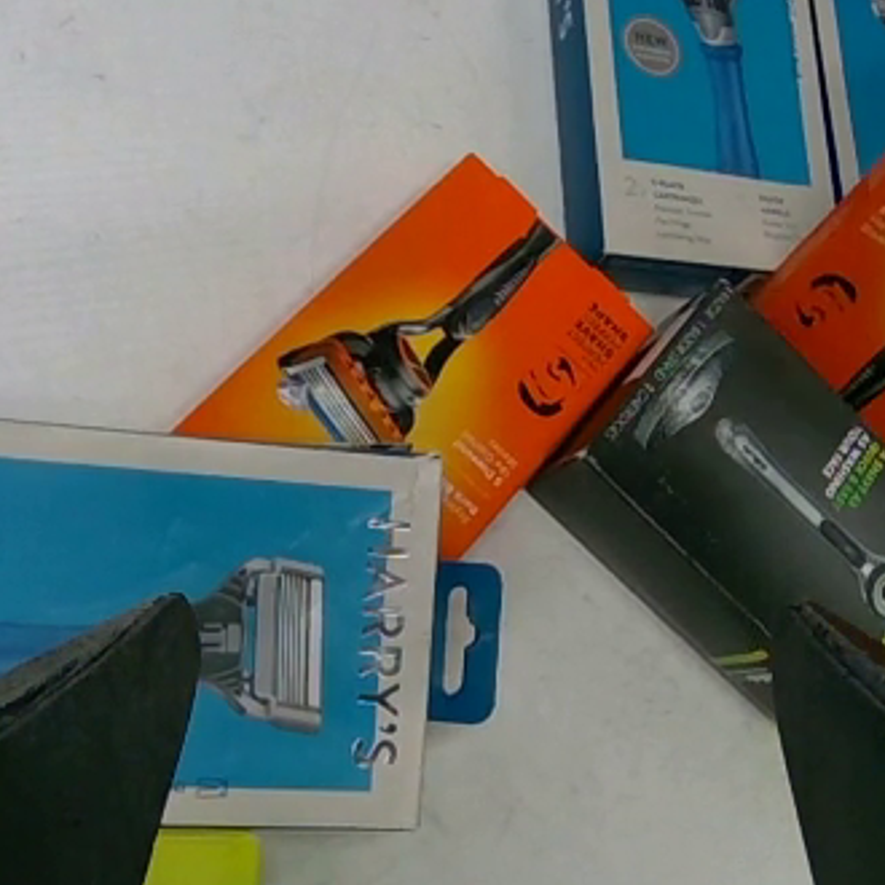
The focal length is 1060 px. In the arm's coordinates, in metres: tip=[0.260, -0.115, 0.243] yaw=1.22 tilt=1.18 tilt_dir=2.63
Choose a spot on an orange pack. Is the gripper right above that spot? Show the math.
Orange pack: pixel (465, 339)
Going straight down, the gripper lands at: (295, 698)
Gap right in the image ≈ 0.057 m
Gap up in the image ≈ 0.133 m
Image right, in the arm's axes = (cos(yaw), sin(yaw)) = (cos(1.22), sin(1.22)) = (0.344, 0.939)
Image up, in the arm's axes = (-sin(yaw), cos(yaw)) = (-0.939, 0.344)
Move = gap right × image right + gap up × image up = 0.057 × (0.344, 0.939) + 0.133 × (-0.939, 0.344) = (-0.105, 0.099) m
Goal = tip + move = (0.260, -0.115) + (-0.105, 0.099) = (0.155, -0.016) m
Length of the move = √((-0.105)² + 0.099²) = 0.144 m
Lined up (within 0.02 m)? 0.144 ≥ 0.02, so no
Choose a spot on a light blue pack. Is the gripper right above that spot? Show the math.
Light blue pack: pixel (693, 130)
Going straight down, the gripper lands at: (295, 698)
Gap right in the image ≈ 0.148 m
Gap up in the image ≈ 0.234 m
Image right, in the arm's axes = (cos(yaw), sin(yaw)) = (cos(1.22), sin(1.22)) = (0.344, 0.939)
Image up, in the arm's axes = (-sin(yaw), cos(yaw)) = (-0.939, 0.344)
Move = gap right × image right + gap up × image up = 0.148 × (0.344, 0.939) + 0.234 × (-0.939, 0.344) = (-0.169, 0.219) m
Goal = tip + move = (0.260, -0.115) + (-0.169, 0.219) = (0.091, 0.104) m
Length of the move = √((-0.169)² + 0.219²) = 0.277 m
Lined up (within 0.02 m)? 0.277 ≥ 0.02, so no
